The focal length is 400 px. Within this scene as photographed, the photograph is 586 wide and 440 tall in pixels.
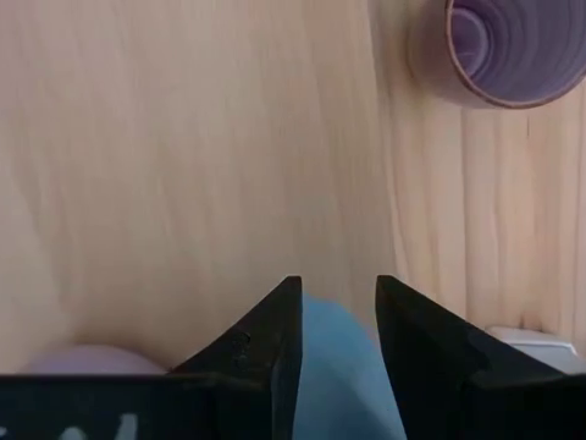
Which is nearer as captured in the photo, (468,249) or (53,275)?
(53,275)

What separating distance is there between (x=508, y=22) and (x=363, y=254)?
0.198 m

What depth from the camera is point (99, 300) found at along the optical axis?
171 mm

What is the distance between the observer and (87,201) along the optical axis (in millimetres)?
160

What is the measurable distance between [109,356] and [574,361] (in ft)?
1.141

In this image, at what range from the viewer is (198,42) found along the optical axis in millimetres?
146

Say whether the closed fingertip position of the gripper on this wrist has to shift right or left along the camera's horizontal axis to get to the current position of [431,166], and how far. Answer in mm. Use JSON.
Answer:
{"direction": "right", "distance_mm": 97}

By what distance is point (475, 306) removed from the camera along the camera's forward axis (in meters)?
0.347

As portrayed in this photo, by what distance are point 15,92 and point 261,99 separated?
9.2 cm

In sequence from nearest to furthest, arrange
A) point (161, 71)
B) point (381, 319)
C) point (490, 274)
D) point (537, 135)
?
point (381, 319) → point (161, 71) → point (537, 135) → point (490, 274)

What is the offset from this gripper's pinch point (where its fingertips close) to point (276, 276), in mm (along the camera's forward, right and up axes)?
(63, -21, -6)

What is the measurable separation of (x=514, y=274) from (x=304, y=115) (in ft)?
0.923

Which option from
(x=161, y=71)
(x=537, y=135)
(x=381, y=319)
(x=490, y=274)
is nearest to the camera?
(x=381, y=319)

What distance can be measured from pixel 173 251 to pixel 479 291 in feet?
0.929

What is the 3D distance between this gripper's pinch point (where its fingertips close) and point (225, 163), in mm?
76

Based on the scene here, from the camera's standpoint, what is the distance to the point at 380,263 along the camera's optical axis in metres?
0.172

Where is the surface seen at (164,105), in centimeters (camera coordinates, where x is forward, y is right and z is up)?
(15.2, -4.9, 4.4)

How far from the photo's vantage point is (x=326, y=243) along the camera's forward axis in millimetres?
169

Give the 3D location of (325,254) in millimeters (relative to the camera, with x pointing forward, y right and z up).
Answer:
(170, 14, -15)

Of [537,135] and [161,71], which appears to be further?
[537,135]

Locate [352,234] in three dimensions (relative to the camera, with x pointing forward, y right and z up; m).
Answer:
(0.168, 0.025, -0.006)

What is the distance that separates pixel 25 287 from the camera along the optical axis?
0.553 feet

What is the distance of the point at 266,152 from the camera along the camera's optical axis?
157 millimetres

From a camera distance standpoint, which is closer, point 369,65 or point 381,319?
point 381,319

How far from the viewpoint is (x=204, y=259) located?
168mm

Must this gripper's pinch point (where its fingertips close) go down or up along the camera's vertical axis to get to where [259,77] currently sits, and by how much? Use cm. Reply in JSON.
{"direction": "up", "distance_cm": 7.3}

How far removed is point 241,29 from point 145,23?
0.034 m
